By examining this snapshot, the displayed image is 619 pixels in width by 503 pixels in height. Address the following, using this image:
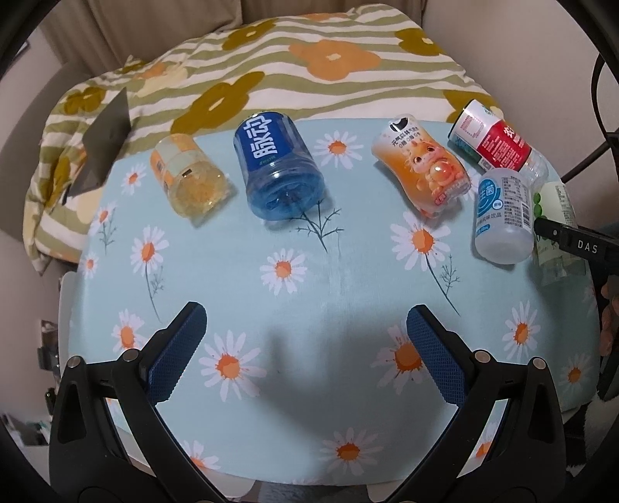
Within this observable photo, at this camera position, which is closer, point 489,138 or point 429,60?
point 489,138

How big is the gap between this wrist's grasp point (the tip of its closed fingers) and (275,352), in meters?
0.083

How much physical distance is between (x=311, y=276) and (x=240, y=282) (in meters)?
0.064

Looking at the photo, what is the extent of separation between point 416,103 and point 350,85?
0.242 m

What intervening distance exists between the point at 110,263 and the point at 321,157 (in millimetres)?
292

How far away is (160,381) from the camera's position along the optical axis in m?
0.060

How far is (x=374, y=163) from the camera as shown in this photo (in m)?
0.235

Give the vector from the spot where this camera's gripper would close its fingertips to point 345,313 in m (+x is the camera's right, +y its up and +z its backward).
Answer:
(0.031, -0.028, -0.057)

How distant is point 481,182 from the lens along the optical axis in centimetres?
18.6

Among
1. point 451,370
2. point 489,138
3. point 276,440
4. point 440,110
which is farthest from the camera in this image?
point 440,110

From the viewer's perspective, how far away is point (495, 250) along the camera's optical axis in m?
0.163

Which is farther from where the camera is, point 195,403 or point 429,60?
point 429,60

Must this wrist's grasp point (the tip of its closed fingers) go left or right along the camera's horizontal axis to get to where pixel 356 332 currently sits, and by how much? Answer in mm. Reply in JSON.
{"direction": "right", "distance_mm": 39}

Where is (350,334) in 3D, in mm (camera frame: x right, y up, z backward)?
(34, -79, -181)

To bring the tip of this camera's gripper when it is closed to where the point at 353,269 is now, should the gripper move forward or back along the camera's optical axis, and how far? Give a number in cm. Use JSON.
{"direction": "forward", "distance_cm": 6.9}

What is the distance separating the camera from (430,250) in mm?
198

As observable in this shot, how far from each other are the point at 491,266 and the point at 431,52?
83.2 cm

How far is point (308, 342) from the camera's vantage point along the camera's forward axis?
0.595 feet

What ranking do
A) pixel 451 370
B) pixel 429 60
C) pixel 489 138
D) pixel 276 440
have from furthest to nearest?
pixel 429 60 > pixel 489 138 > pixel 276 440 > pixel 451 370

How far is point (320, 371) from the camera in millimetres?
172

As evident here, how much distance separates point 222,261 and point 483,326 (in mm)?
255

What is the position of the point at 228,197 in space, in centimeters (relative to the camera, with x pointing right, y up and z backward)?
(-8.3, 4.1, -23.8)

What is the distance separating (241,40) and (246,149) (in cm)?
98.1

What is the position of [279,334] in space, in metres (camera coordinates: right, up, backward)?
(-0.024, -0.081, -0.186)

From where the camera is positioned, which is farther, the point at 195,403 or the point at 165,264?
the point at 165,264

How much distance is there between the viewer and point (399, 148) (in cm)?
18.5

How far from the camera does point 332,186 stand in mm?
230
